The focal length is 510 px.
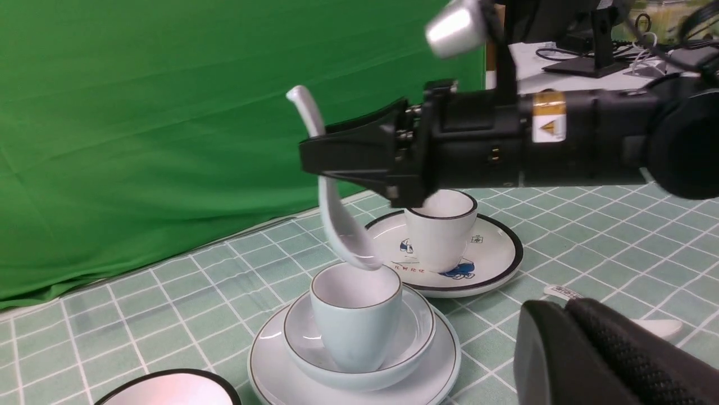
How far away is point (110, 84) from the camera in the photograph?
1.749 feet

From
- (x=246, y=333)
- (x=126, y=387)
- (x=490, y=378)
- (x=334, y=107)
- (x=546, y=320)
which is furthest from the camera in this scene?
(x=334, y=107)

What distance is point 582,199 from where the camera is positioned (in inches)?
28.56

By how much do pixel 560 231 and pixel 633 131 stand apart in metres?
0.384

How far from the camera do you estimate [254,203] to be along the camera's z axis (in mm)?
675

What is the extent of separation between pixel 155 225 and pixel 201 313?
0.153 meters

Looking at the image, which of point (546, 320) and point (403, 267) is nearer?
point (546, 320)

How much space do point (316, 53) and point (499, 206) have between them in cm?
32.6

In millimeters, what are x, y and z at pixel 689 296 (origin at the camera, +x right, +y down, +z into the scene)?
(333, 89, 517)

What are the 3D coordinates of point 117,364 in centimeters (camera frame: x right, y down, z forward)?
(-22.1, 14.1, 46.2)

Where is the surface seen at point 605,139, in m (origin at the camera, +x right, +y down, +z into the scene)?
(0.137, -0.039, 0.286)

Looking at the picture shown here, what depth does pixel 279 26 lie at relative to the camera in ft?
2.017

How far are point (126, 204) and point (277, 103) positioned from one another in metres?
0.218

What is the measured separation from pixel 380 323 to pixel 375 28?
0.453 m

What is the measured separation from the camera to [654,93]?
0.285 m

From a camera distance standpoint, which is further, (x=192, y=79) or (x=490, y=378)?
(x=192, y=79)

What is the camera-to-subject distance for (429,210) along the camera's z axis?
1.831 ft

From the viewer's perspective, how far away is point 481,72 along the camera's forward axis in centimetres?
85.1

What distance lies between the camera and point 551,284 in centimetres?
54.5

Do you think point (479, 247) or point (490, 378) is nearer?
point (490, 378)

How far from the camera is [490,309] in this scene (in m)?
0.512

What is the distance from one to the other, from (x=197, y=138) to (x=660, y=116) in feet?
1.606

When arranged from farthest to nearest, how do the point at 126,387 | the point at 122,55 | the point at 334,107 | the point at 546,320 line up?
the point at 334,107 → the point at 122,55 → the point at 126,387 → the point at 546,320
